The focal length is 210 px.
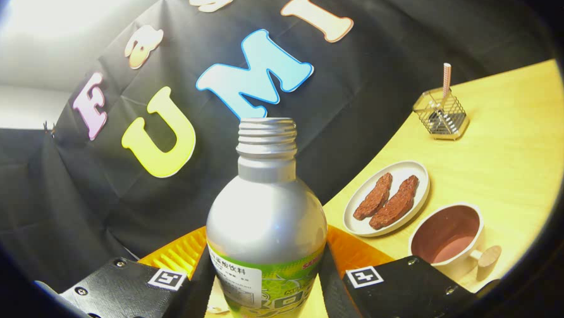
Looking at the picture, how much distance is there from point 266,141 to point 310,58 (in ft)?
2.121

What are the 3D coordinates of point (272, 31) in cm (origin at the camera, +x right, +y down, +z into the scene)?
(-2.6, -51.5, 60.3)

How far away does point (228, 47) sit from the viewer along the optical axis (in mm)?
603

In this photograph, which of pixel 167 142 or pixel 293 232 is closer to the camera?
pixel 293 232

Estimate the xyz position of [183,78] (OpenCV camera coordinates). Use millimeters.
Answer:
(-341, -315, 606)

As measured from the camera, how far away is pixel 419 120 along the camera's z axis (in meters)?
0.523

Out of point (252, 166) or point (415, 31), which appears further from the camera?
point (415, 31)

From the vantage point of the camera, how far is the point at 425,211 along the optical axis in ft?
0.898

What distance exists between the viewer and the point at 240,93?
2.001 feet

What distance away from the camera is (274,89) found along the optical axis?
612 millimetres

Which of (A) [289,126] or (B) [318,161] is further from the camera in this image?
(B) [318,161]

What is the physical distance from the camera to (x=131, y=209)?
0.631 meters

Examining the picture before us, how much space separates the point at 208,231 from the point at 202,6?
3.162 ft

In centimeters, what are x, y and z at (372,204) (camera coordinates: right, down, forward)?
(17.8, 10.4, 37.2)

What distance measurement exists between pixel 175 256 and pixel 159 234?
734 millimetres

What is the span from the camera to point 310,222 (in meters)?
0.097

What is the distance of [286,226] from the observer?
0.292 ft

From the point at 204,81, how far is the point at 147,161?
14.81 inches

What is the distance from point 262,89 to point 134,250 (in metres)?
0.918

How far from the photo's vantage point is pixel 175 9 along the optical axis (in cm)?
59.0

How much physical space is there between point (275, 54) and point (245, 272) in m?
0.693
